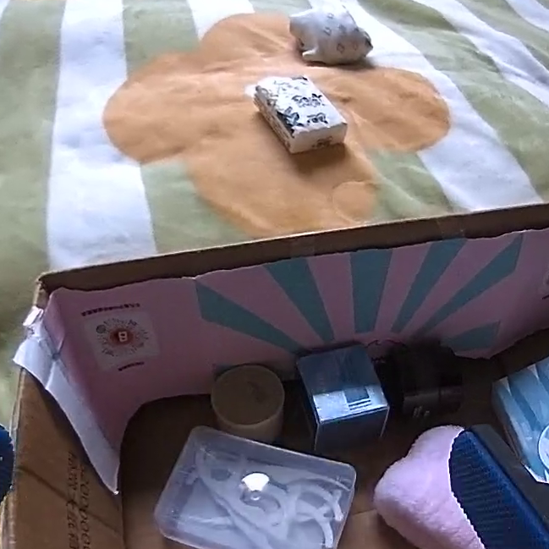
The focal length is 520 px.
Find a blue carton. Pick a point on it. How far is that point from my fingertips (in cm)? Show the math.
Where the fingertips would meet: at (233, 417), depth ≈ 13.1 cm
Blue carton: at (341, 407), depth ≈ 23.0 cm
Ahead = object depth - fingertip depth = 23.0 - 13.1 = 9.9 cm
Right of the fingertips ≈ 4.9 cm
Down from the fingertips ≈ 2.2 cm
Distance = √(ahead² + right² + down²) = √(9.9² + 4.9² + 2.2²) = 11.3 cm
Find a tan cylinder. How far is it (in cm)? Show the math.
Position in the image: (247, 399)
Opposite edges: (211, 403), (284, 403)
Span in the image = 284 - 211 = 73 px
Physical span ≈ 3.5 cm
Distance from the camera = focal length · physical span / span in the image = 520 · 3.5 / 73 = 24.9 cm
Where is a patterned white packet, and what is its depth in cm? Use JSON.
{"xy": [299, 114], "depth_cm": 36.3}
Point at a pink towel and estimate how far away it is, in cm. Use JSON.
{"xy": [435, 517], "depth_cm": 19.2}
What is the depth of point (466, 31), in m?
0.476
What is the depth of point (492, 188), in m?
0.345
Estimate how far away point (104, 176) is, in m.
0.370
